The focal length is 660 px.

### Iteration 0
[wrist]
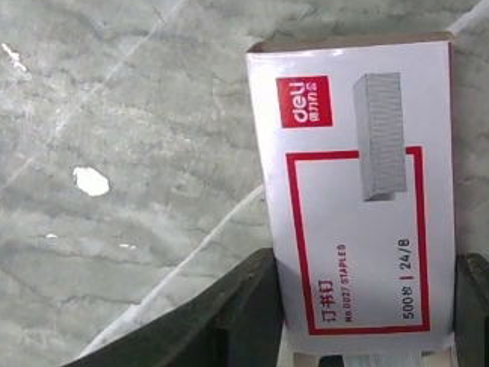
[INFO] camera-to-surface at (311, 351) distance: 148 millimetres.
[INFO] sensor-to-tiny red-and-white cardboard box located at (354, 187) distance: 129 millimetres.

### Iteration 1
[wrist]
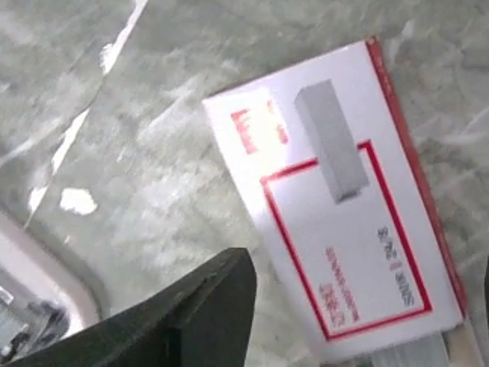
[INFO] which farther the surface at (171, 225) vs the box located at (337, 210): The surface at (171, 225).
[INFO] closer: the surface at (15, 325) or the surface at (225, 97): The surface at (225, 97).
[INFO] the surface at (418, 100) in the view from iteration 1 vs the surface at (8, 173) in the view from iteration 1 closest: The surface at (418, 100) in the view from iteration 1.
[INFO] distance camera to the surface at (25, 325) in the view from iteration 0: 176 millimetres.
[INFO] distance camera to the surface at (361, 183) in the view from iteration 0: 129 millimetres.
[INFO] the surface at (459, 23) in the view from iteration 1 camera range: 139 millimetres.
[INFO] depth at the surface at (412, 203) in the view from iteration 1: 140 millimetres.
